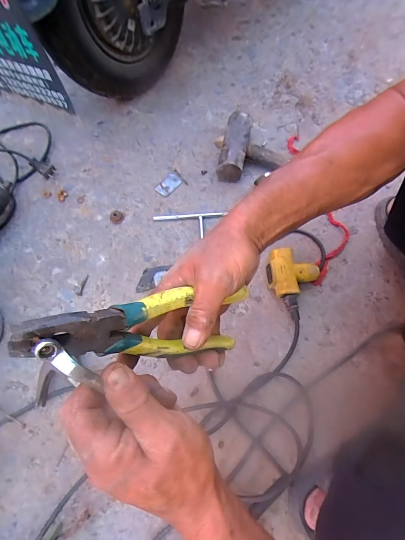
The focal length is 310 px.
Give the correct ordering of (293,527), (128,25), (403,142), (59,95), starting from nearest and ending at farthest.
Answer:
1. (403,142)
2. (293,527)
3. (59,95)
4. (128,25)

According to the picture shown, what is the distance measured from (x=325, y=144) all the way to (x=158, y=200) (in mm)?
375

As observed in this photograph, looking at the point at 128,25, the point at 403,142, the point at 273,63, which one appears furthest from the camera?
the point at 273,63

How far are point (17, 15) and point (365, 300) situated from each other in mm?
689

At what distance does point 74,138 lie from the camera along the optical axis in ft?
2.210

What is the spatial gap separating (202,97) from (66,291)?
1.787 ft

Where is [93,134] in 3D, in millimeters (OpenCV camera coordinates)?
(-240, -299, 675)

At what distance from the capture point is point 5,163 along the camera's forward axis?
0.632 m

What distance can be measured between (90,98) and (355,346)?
756 millimetres

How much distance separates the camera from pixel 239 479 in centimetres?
45.7

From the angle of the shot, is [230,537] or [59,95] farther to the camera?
[59,95]

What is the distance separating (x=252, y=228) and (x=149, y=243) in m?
0.333

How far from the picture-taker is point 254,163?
634 mm

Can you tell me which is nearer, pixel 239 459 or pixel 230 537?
pixel 230 537

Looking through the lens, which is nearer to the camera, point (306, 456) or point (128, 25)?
point (306, 456)

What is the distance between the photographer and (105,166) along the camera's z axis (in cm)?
64.8

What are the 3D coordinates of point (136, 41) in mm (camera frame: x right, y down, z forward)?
(-131, -457, 612)

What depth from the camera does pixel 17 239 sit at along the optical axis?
57.8cm

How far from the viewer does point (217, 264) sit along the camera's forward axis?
0.246 m

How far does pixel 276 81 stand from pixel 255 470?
82.5 cm

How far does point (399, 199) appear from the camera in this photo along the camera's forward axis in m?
0.518

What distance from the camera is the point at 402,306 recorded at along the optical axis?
0.545 meters

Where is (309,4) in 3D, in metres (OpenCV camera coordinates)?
(0.317, -0.787, 0.908)
